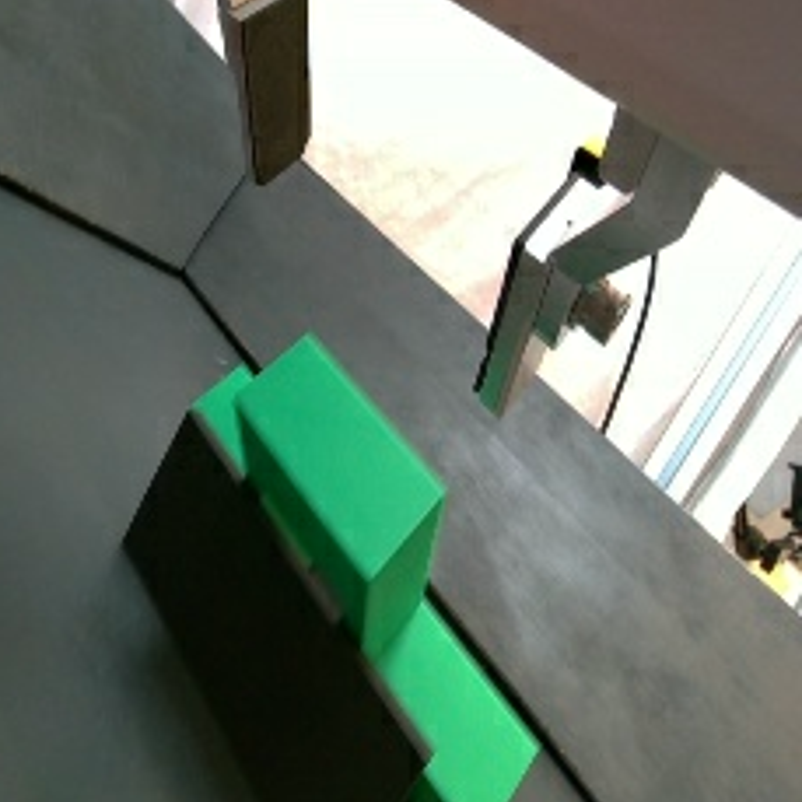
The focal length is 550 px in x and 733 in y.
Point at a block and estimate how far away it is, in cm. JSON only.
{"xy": [320, 457], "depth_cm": 15.8}
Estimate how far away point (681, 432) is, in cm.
48.9
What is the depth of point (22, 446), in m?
0.210
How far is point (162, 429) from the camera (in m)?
0.297
